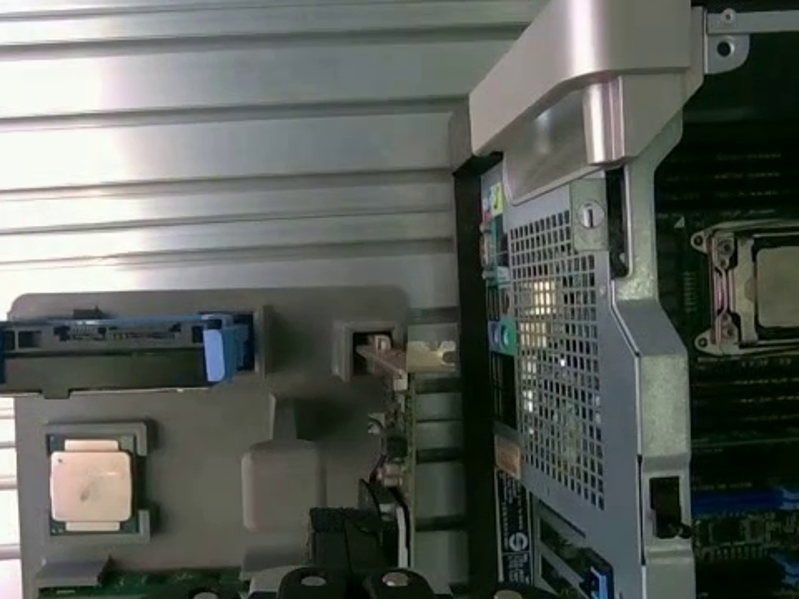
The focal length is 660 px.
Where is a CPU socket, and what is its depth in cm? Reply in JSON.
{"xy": [778, 277], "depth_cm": 35.1}
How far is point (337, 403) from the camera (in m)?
0.369
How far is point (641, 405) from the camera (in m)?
0.205
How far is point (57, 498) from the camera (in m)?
0.348
